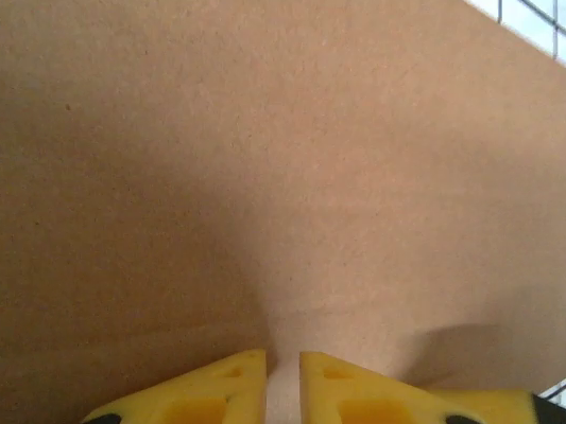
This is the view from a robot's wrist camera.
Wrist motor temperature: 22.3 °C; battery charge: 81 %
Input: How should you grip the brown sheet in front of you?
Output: Pinch it gently by an edge.
Input: From this vantage point, how far off is the cardboard at pixel (257, 153)?
Output: about 0.093 meters
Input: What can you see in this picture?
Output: A plain brown cardboard surface fills most of the view, with yellow gripper fingers at the bottom and a bit of dark wire grid over a pale background in the top right corner.
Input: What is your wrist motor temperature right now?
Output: My wrist motor temperature is 22.3 °C.
